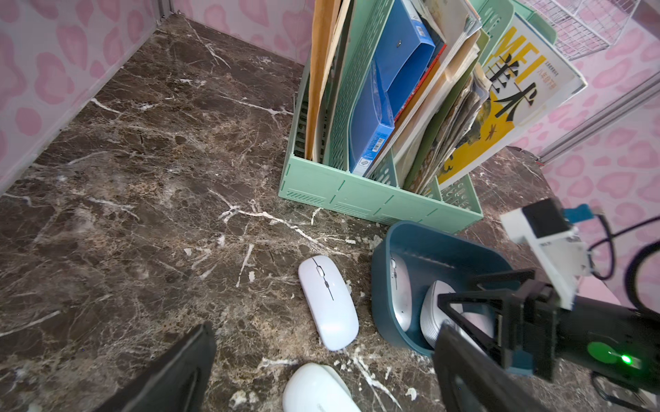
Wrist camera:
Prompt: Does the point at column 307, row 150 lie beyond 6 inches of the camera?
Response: Yes.

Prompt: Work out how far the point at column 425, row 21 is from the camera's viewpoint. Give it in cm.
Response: Roughly 29.4 centimeters.

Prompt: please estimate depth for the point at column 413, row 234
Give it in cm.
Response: Its depth is about 36.1 centimeters.

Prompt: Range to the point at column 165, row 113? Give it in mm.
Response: Maybe 376 millimeters.

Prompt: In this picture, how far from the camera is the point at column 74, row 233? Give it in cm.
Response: Roughly 25.9 centimeters from the viewpoint.

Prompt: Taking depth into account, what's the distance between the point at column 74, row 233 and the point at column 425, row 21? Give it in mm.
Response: It comes to 481 millimeters.

